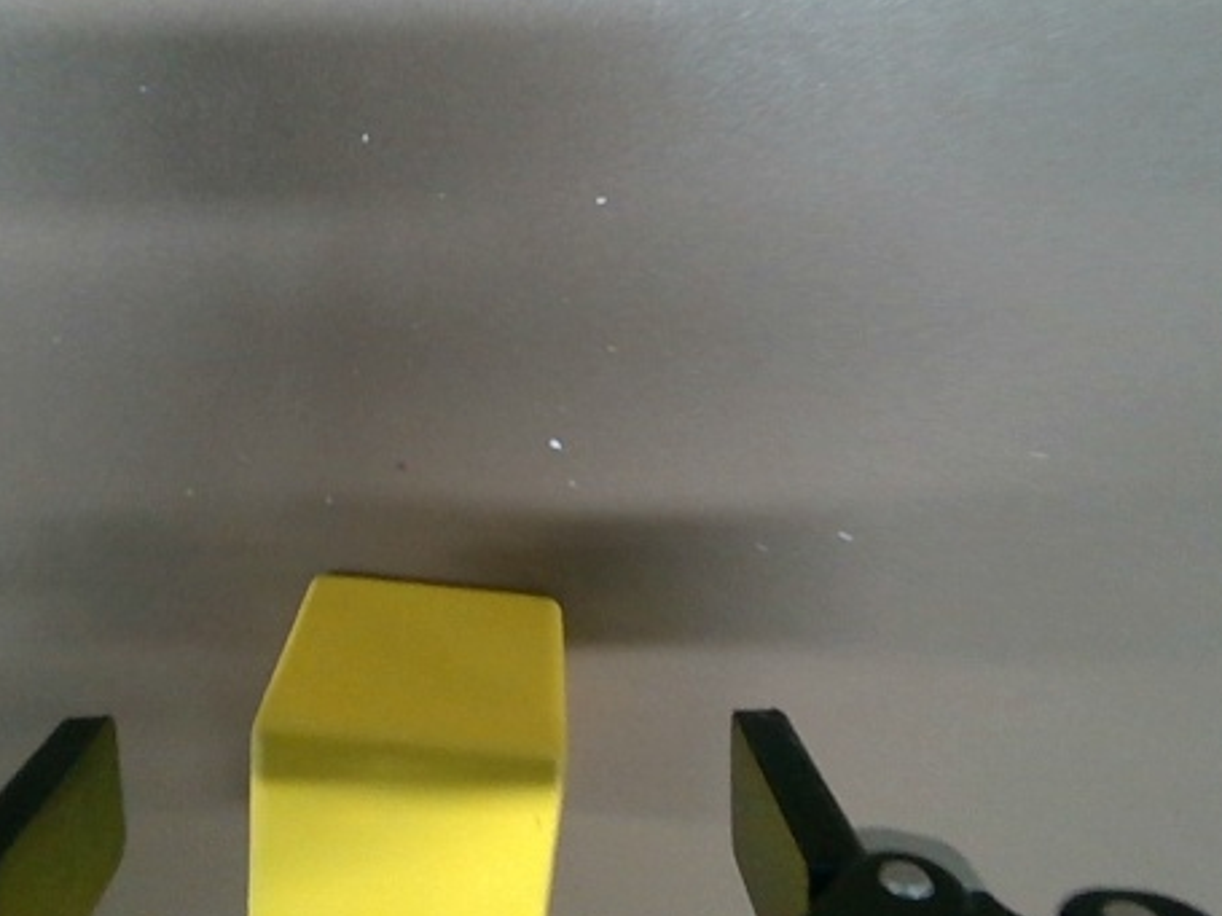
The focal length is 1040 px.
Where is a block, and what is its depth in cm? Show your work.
Position in the image: (409, 742)
Edges: (252, 767), (560, 796)
Size in pixels = sqrt((560 - 252)^2 + (796 - 767)^2) = 309 px
Physical size ≈ 4.7 cm
Depth = focal length * physical size / size in pixels = 1040 * 4.7 / 309 = 15.8 cm
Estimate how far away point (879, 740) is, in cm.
20.7
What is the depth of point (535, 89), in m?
0.173
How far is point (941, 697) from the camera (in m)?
0.203
